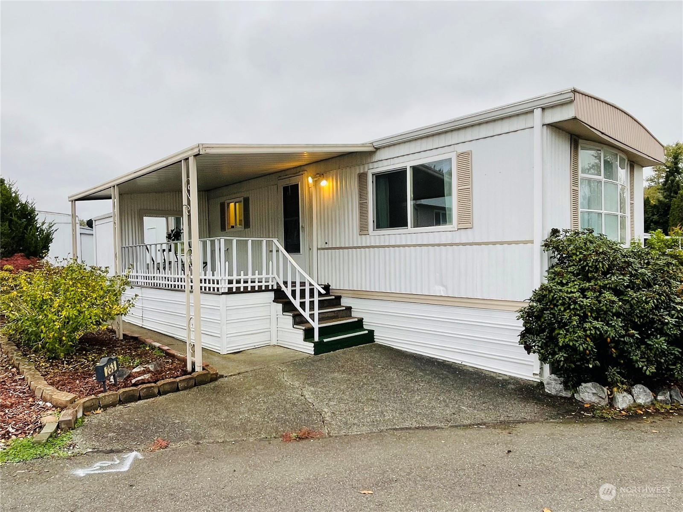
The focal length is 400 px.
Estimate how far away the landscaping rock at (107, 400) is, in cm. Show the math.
Edge pixels: (99, 401), (119, 397)
Physical span ≈ 21.6 cm
Apparent span = √((119 - 99)² + (401 - 397)²) = 20 px
Distance from the camera = focal length × physical span / apparent span = 400 × 21.6 / 20 = 432.0 cm
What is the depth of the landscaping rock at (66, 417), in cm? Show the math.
Edge pixels: (68, 408), (67, 429)
Physical span ≈ 18.8 cm
Apparent span = √((68 - 67)² + (429 - 408)²) = 21 px
Distance from the camera = focal length × physical span / apparent span = 400 × 18.8 / 21 = 358.1 cm
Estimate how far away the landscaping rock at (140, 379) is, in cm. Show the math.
Edge pixels: (131, 381), (151, 375)
Physical span ≈ 24.8 cm
Apparent span = √((151 - 131)² + (381 - 375)²) = 21 px
Distance from the camera = focal length × physical span / apparent span = 400 × 24.8 / 21 = 472.4 cm
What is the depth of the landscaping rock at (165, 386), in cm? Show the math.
Edge pixels: (158, 388), (177, 383)
Physical span ≈ 22.8 cm
Apparent span = √((177 - 158)² + (388 - 383)²) = 20 px
Distance from the camera = focal length × physical span / apparent span = 400 × 22.8 / 20 = 456.0 cm
